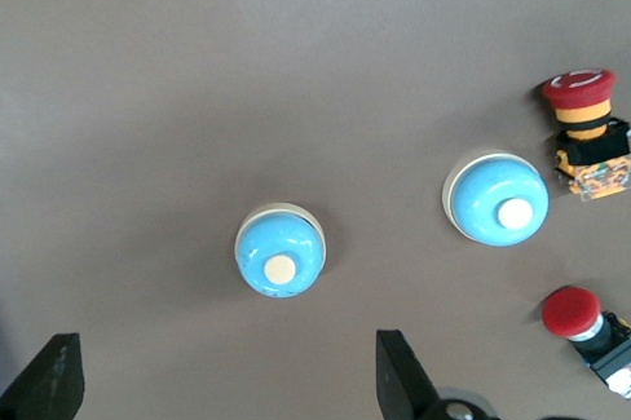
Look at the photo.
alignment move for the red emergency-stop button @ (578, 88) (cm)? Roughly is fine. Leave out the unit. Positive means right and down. (+20, -9)
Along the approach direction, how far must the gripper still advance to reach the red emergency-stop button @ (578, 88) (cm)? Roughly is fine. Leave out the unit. 14
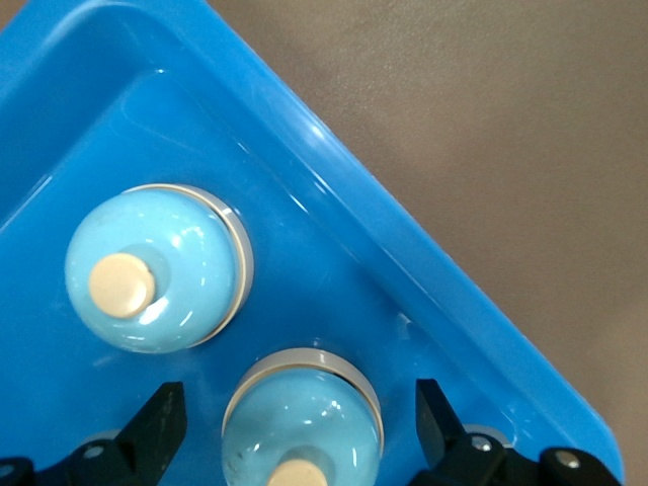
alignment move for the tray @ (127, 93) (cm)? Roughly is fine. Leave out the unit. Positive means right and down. (-7, -12)
